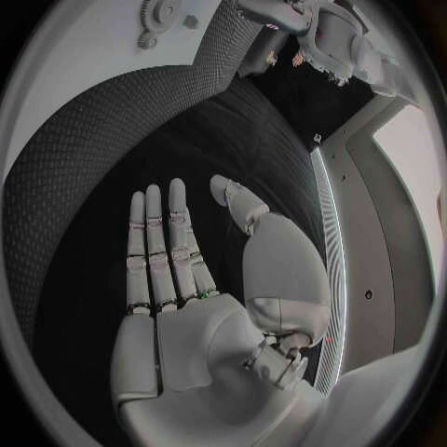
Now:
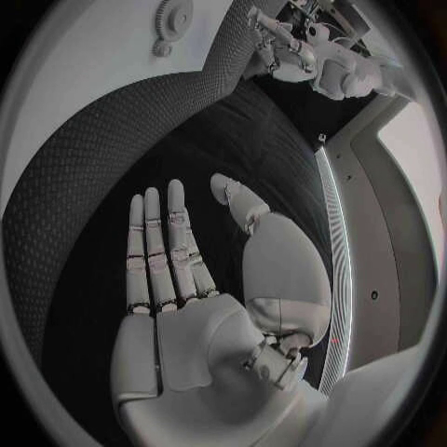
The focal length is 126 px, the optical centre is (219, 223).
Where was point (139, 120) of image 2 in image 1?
[125, 114]
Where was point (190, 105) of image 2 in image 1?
[181, 100]
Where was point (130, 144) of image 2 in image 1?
[116, 139]
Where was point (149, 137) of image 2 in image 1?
[137, 132]
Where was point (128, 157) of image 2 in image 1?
[114, 152]
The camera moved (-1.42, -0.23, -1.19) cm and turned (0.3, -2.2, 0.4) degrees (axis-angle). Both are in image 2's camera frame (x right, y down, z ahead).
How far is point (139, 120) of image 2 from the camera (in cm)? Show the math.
Same point in image 1: (125, 114)
Lens distortion: too large to triangulate
Depth ≈ 16.3 cm
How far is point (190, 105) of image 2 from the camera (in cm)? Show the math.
Same point in image 1: (181, 100)
Lens distortion: too large to triangulate
Depth ≈ 29.4 cm
